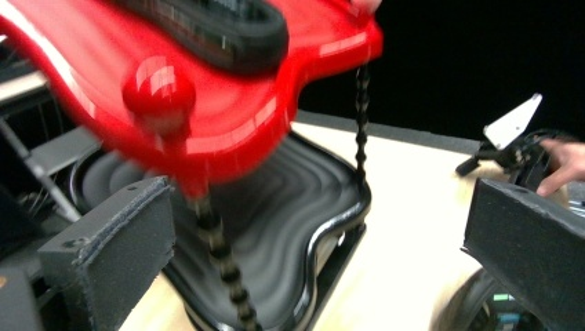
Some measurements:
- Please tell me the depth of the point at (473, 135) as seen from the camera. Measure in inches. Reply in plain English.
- From the viewpoint of this photo, the point at (473, 135) is 58.1 inches away.
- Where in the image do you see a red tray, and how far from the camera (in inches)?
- (228, 97), 7.6 inches
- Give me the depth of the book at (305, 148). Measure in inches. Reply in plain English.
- I can't see the book here.
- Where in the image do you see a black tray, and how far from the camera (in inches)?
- (276, 221), 15.1 inches
